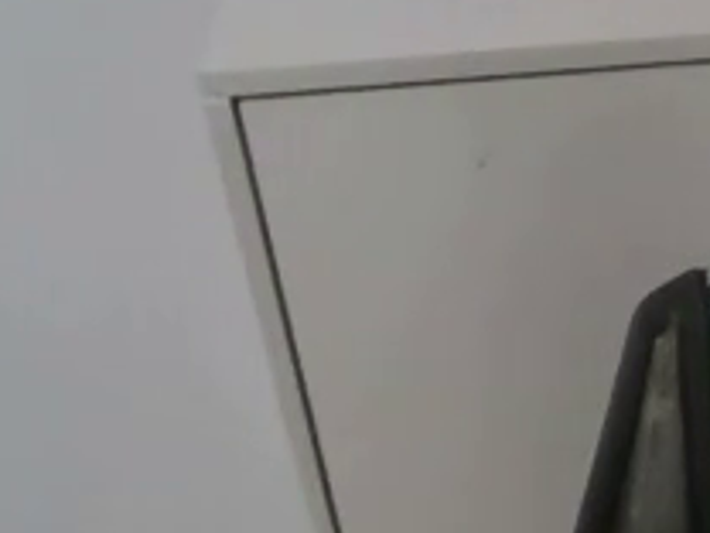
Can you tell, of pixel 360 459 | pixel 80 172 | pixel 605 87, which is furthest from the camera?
pixel 80 172

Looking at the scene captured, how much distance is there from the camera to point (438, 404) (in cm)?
55.9

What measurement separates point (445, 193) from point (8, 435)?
63.8 cm

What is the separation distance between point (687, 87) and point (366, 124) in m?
0.134

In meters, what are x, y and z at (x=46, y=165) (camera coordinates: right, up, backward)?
(-0.210, 0.069, -0.874)

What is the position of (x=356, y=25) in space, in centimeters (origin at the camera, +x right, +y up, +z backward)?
(0.4, 9.9, -48.7)

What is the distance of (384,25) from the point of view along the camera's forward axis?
1.588ft

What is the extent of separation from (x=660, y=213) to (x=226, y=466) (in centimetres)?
62.5

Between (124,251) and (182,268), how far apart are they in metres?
0.043

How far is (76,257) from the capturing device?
91.5 cm

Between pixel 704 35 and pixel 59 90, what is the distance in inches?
20.29

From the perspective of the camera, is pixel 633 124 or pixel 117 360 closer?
pixel 633 124

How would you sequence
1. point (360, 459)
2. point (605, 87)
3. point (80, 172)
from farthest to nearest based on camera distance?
point (80, 172), point (360, 459), point (605, 87)

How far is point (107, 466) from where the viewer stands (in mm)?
1034

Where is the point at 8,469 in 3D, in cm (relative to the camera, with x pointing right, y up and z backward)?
(-28.6, -17.6, -103.7)

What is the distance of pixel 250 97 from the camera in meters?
0.468

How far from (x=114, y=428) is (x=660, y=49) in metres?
0.683

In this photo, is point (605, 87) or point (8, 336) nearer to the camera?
point (605, 87)

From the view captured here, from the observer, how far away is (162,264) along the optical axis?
917 mm

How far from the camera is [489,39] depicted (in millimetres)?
463

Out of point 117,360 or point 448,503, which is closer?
point 448,503

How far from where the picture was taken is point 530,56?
45.7 centimetres

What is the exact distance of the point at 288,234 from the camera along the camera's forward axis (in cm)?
50.1
